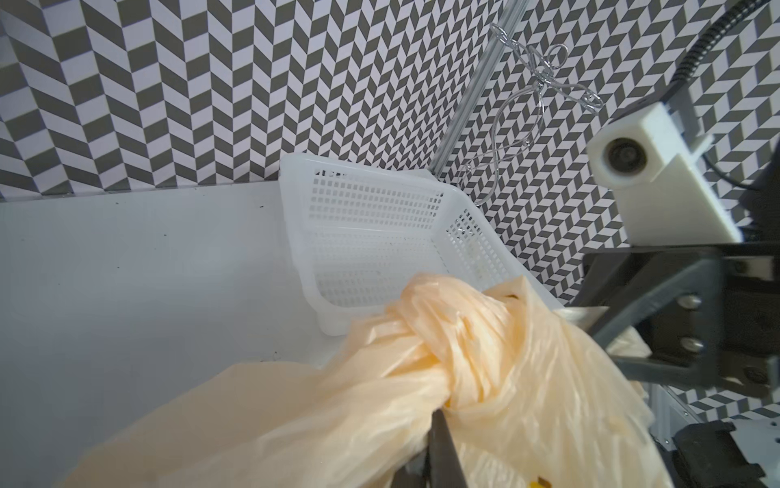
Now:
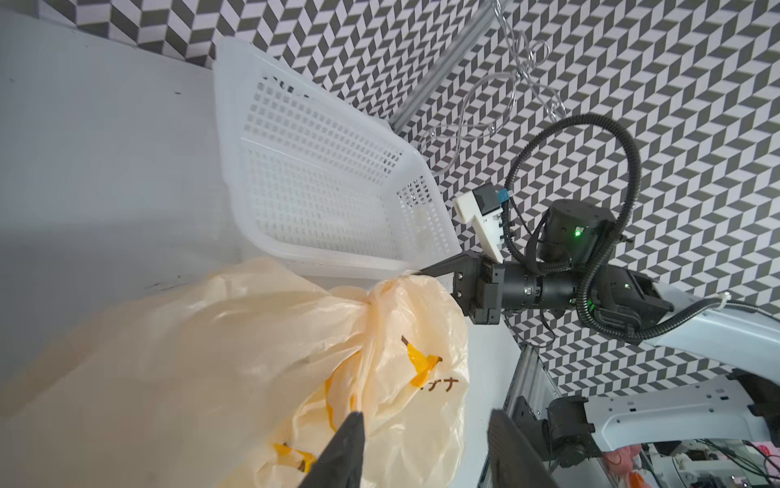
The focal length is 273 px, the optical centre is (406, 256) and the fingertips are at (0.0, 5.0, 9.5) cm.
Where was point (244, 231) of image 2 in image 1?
[313, 306]
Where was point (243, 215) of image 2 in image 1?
[312, 291]
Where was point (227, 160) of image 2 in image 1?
[295, 250]
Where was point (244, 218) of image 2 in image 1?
[313, 294]
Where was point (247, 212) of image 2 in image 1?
[316, 287]
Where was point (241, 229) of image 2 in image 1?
[311, 305]
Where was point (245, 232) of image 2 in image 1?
[314, 307]
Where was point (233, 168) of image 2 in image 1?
[301, 253]
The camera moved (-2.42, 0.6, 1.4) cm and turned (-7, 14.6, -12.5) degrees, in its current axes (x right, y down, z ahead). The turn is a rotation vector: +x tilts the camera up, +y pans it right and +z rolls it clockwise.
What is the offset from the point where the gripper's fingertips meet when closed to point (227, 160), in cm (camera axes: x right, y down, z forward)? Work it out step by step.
In image 1: (295, 250)
Lens distortion: small, but non-square pixels can throw off triangulation
Estimated depth ~ 25.4 cm
Right of the camera ~ -16.8 cm
Down from the camera ~ -8.4 cm
Offset = (right, down, depth) - fingertips = (-16.8, -8.4, 25.4) - (0.0, 5.0, 9.5) = (-16.8, -13.4, 15.9) cm
If I closed now, would that point be between the fingertips? no
